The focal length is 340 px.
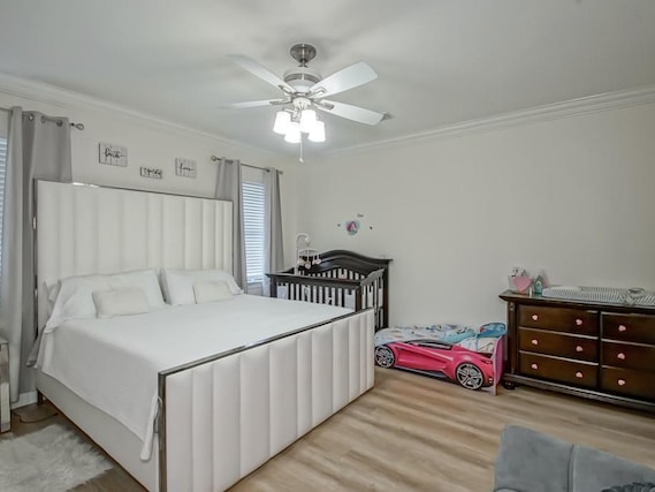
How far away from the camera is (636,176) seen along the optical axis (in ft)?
9.35

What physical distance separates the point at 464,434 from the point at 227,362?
5.46 feet

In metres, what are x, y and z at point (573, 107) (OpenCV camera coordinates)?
(2.19, -1.23, 3.03)

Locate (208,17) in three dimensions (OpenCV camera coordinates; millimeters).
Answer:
(-649, -1250, 1902)

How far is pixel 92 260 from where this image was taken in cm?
300

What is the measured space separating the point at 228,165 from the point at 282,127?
2.13m

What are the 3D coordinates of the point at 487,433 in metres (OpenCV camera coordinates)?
(1.08, 1.27, 2.31)

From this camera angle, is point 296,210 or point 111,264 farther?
point 296,210

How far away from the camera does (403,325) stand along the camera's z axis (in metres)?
4.13

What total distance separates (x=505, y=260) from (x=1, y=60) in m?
4.41

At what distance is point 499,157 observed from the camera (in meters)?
3.49

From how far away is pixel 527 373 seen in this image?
2.97 metres

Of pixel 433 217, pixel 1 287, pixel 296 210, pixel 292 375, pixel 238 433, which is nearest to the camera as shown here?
pixel 238 433

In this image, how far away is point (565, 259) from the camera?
3165 mm

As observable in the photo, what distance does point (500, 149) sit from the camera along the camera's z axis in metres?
3.48

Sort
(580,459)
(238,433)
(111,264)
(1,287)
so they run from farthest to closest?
(111,264)
(1,287)
(238,433)
(580,459)

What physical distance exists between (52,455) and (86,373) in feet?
1.85

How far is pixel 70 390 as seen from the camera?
88.6 inches

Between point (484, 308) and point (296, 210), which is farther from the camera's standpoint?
point (296, 210)

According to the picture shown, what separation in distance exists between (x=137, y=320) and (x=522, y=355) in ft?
10.3

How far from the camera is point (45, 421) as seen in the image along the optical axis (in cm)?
251

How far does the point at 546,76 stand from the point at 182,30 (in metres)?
2.53

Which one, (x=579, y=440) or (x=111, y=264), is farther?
(x=111, y=264)
